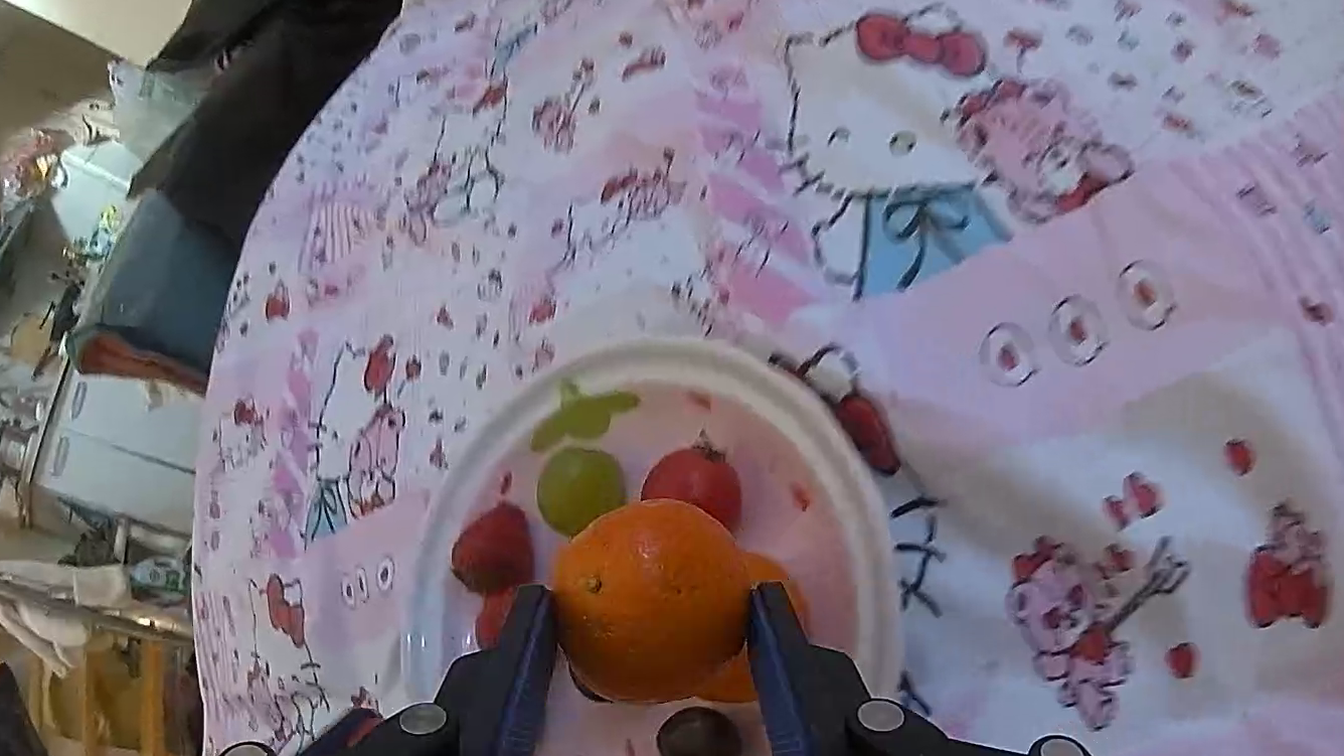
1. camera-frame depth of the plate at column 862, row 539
15.6cm
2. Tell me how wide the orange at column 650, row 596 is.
4.0cm
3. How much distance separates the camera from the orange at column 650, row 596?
11.3cm
